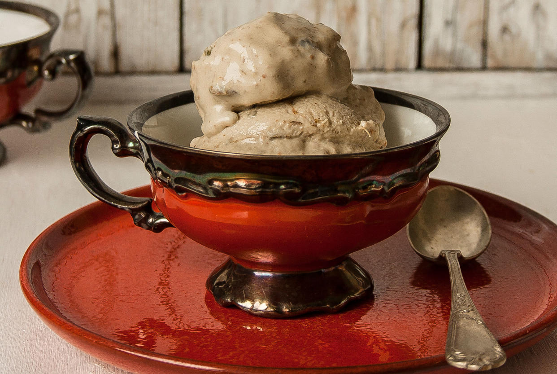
Query: Does the spoon bowl at (x=450, y=224) have a width larger than 1.4cm? (yes/no)
Result: Yes
Query: Let me know the length of the ornate metal rim at (x=381, y=96).
Result: 10.6cm
Query: is the silver spoon at (x=455, y=242) thinner than 4cm across
(yes/no)
Result: Yes
Query: Range to the spoon bowl at (x=450, y=224)?
Result: 35.2cm
Query: Roughly how long would you say the red teacup at (x=273, y=200) is?
Result: 10.1cm
Query: For this image, determine the depth of the red teacup at (x=273, y=200).
Result: 28.4cm
Query: What depth does the camera see the ornate metal rim at (x=381, y=96) at?
Result: 35.0cm
